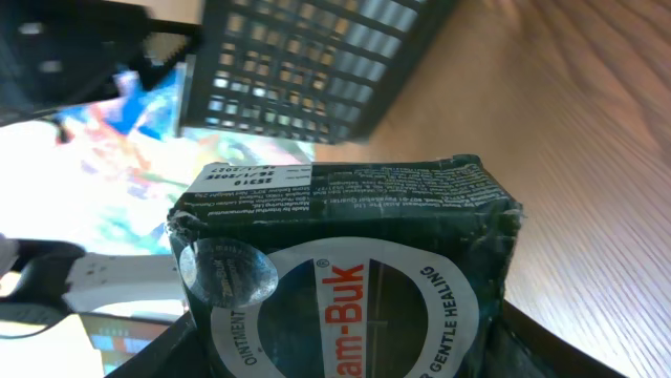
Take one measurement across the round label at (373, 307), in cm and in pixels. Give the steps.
Physical size ≈ 4.5 cm
Opposite edges: (247, 307), (477, 307)
Size in the image = 477 - 247 = 230 px
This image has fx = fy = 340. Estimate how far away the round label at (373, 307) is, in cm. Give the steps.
Distance = focal length * physical size / size in the image = 340 * 4.5 / 230 = 6.7 cm
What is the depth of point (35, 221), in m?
1.25
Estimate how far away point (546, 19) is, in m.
0.28
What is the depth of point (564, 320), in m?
0.22
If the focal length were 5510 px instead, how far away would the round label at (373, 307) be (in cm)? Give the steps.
Distance = focal length * physical size / size in the image = 5510 * 4.5 / 230 = 107.8 cm
